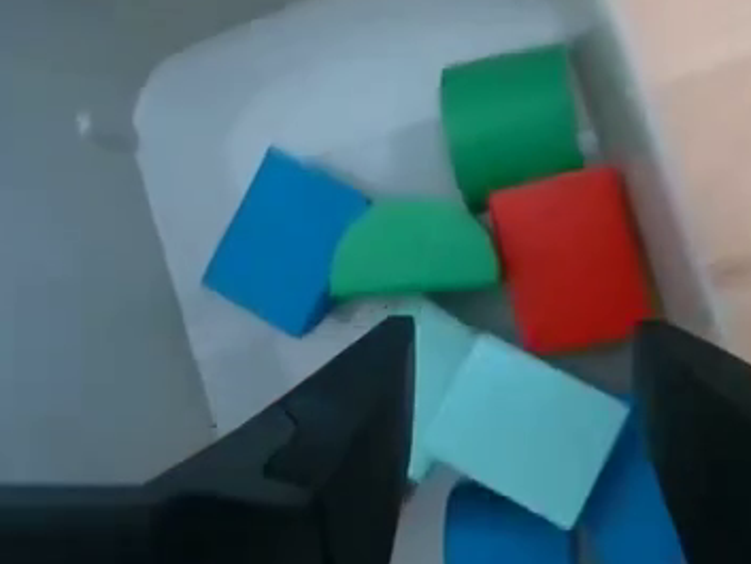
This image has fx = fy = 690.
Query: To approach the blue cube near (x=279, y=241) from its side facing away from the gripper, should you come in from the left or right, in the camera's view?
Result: Left.
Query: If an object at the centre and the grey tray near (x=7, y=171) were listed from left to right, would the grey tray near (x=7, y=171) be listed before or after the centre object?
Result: Before.
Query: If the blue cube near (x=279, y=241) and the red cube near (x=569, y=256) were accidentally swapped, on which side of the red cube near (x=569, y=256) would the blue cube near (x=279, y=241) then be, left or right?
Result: Right.
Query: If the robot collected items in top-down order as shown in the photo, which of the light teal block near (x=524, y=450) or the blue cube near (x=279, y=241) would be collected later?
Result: The light teal block.
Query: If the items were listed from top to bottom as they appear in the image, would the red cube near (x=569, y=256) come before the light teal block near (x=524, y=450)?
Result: Yes.
